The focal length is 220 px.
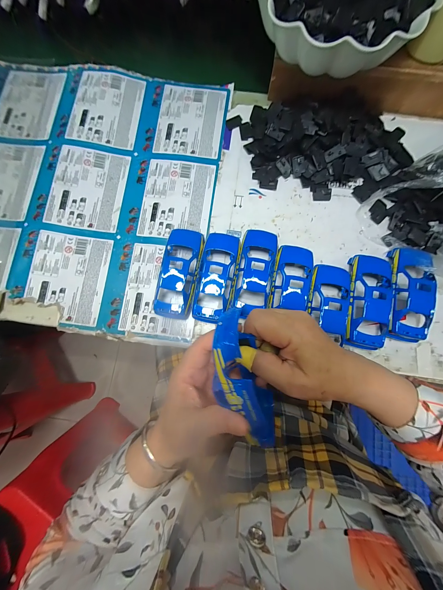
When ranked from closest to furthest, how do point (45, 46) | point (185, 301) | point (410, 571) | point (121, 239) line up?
point (410, 571)
point (185, 301)
point (121, 239)
point (45, 46)

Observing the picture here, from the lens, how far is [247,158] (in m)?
0.355

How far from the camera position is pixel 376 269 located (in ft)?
1.007

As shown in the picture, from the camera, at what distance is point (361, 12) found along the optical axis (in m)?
0.265

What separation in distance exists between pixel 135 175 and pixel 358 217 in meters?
0.361

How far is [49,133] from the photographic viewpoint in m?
0.363

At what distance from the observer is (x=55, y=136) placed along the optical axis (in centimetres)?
36.0

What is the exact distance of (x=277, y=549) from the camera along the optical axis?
15.4cm

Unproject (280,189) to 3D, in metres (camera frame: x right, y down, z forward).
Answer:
(0.094, -0.168, 0.346)

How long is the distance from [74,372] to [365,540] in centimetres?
115.6

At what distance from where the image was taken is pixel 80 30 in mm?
397

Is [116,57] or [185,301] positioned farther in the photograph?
[116,57]

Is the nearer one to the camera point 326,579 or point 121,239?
point 326,579

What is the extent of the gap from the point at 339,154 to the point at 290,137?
0.078 metres

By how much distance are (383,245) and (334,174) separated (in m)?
0.133

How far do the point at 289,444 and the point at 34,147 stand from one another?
1.886ft

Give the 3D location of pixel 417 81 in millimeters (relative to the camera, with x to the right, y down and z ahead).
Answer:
(292, -318, 326)

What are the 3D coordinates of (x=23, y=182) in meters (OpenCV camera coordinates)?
(-0.318, -0.182, 0.352)

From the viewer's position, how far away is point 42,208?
34.0 centimetres

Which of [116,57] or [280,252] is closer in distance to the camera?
[280,252]

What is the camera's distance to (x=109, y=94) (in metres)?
0.371

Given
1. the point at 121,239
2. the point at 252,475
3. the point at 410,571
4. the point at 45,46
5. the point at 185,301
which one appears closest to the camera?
the point at 410,571

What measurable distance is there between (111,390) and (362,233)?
111.0cm
